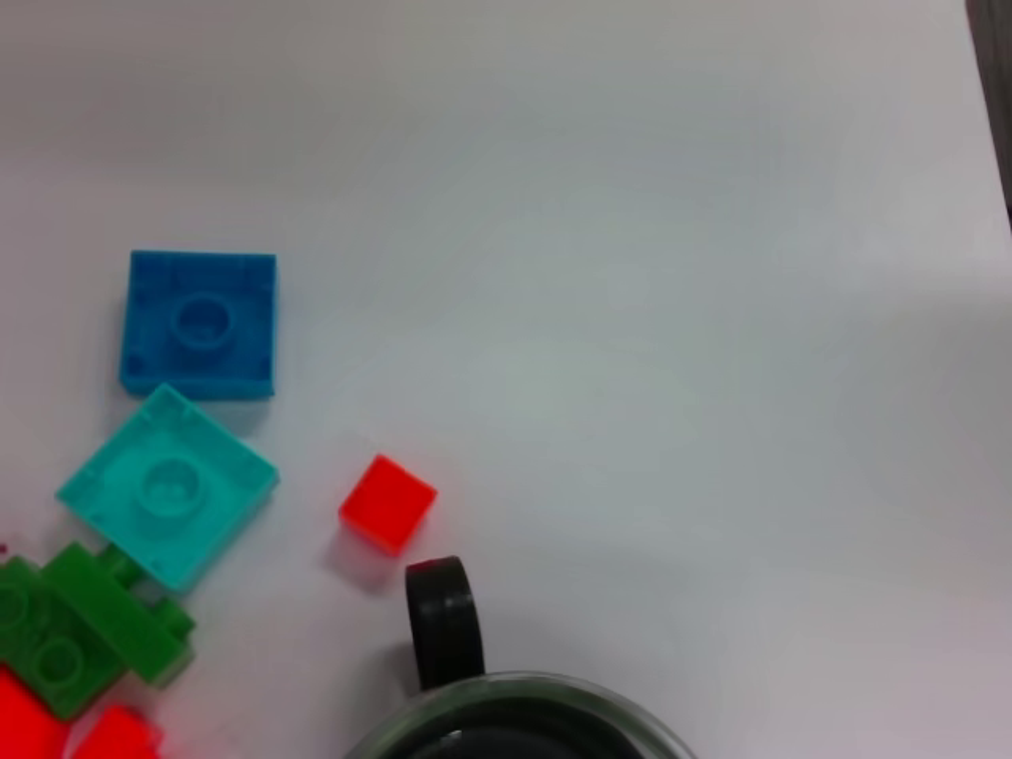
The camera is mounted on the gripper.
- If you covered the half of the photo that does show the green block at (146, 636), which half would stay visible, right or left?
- right
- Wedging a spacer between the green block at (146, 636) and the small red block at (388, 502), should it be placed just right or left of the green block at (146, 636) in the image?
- right
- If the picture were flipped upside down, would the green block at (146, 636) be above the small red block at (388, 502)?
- yes
